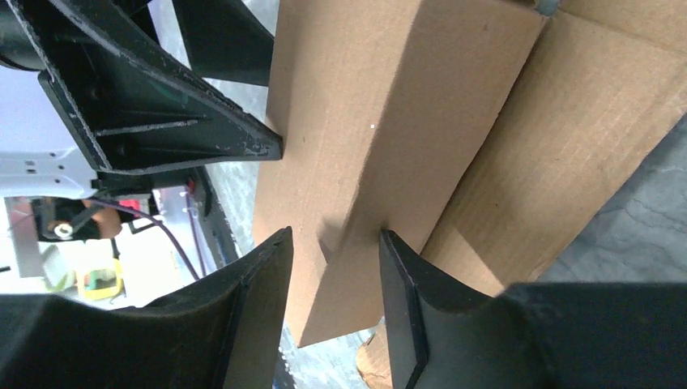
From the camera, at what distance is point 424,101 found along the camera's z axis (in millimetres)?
110

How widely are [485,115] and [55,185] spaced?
517 mm

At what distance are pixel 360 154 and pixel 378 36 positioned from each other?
1.48 inches

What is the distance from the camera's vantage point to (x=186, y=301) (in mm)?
71

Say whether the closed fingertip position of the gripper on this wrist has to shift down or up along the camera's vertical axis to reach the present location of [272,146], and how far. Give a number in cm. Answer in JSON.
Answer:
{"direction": "up", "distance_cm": 4.1}

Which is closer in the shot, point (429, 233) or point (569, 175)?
point (569, 175)

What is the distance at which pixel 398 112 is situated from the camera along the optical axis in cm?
11.1

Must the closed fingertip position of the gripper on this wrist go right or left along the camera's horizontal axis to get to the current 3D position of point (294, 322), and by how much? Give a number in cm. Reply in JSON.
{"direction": "left", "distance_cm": 2.4}

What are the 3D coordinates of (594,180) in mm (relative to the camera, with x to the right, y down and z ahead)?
(77, -4, 110)

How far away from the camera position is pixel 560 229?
4.74 inches

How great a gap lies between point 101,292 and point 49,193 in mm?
2875

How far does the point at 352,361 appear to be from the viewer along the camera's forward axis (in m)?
0.261

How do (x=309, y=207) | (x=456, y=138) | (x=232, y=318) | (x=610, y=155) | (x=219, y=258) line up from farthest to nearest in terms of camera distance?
1. (x=219, y=258)
2. (x=309, y=207)
3. (x=456, y=138)
4. (x=610, y=155)
5. (x=232, y=318)

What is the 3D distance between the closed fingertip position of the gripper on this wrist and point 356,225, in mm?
14

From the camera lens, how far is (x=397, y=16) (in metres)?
0.098

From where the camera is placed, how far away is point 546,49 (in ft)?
0.377

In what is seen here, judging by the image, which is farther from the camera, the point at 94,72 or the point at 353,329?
the point at 353,329

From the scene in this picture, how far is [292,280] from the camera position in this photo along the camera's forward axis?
0.183 meters

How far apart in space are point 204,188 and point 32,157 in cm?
19.8

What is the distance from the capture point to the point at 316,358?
311mm

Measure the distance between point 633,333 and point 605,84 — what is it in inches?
3.90

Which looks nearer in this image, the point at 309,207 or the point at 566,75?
the point at 566,75

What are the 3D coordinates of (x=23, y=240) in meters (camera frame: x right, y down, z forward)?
(-0.869, 0.127, 0.927)

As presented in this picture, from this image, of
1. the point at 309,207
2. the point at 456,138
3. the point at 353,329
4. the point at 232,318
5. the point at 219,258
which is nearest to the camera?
the point at 232,318

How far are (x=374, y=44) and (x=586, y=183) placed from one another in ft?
0.264

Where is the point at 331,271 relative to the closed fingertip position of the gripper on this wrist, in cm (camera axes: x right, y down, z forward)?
(-0.2, 1.6, 0.5)

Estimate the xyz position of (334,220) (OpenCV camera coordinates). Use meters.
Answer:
(-0.006, 0.011, 0.143)
